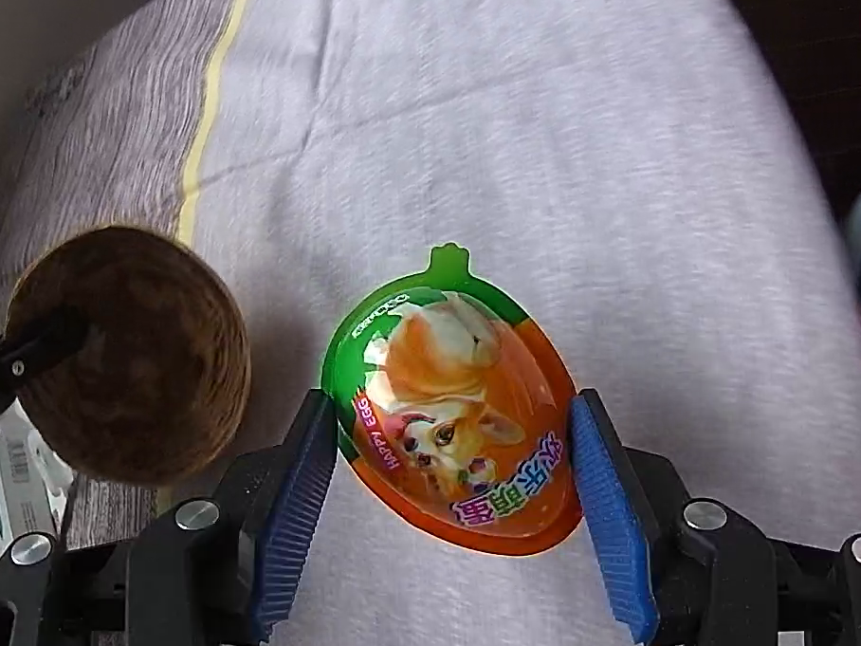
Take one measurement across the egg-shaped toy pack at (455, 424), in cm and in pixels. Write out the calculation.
True size ≈ 5.0 cm
Edges: (371, 492), (552, 348)
Size in the image = √((552 − 371)² + (492 − 348)²) = 231 px
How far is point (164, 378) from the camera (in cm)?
20.8
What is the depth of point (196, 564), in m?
0.066
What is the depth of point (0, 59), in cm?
50.6
